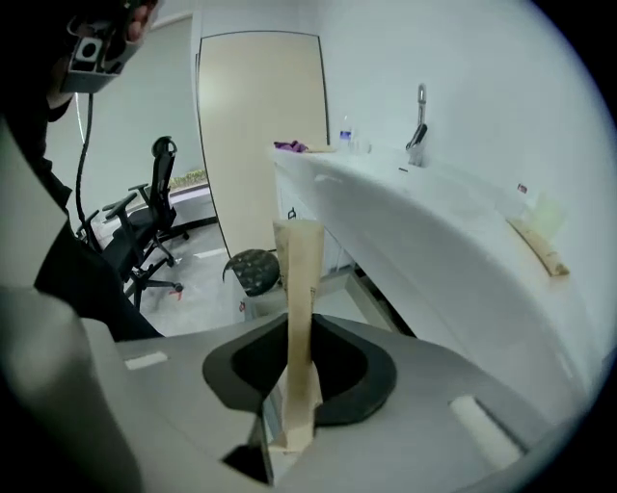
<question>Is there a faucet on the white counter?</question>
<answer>Yes, there is.</answer>
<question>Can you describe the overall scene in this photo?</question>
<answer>A gripper is seen up close in a white room, next to a long white counter with a metal faucet. Behind it are a pale beige door and a black office chair on the left. Part of a person dressed in dark clothes is visible at the left edge.</answer>
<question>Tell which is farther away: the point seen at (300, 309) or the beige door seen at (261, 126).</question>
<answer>beige door</answer>
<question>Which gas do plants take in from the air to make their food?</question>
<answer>Plants take in carbon dioxide to make their food.</answer>
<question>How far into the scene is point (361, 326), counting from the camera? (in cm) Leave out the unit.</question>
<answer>8.0</answer>
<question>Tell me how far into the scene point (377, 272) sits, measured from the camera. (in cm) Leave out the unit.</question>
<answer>19.8</answer>
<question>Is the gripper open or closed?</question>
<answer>The gripper looks closed around a tan, upright object.</answer>
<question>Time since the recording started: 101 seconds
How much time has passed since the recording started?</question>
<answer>101 seconds have passed since the recording started.</answer>
